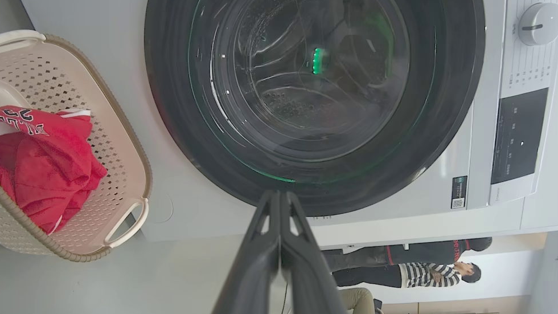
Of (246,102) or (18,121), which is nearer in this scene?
(18,121)

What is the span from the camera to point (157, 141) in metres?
0.480

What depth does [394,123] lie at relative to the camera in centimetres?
41.1

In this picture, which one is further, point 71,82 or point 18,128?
point 71,82

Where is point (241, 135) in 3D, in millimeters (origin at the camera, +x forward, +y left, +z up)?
(463, 61, 34)

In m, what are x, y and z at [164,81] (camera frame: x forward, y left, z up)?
(0.400, 0.160, 0.106)

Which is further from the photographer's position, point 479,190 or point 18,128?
point 479,190

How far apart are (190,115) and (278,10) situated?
197 mm

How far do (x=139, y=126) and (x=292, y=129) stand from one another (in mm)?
255

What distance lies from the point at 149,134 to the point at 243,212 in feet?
0.705

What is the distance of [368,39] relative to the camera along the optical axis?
0.399 m

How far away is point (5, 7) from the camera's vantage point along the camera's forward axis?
0.411m

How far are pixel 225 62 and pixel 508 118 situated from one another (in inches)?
17.49

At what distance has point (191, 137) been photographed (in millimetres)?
428

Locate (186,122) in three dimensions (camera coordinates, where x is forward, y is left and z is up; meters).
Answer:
(0.421, 0.136, 0.050)

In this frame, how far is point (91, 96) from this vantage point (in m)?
0.417

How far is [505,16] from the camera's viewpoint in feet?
1.184

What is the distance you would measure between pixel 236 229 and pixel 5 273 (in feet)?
1.134

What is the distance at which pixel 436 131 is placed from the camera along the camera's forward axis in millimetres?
390

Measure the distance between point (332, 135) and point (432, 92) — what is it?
5.98 inches

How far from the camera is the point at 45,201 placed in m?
0.314
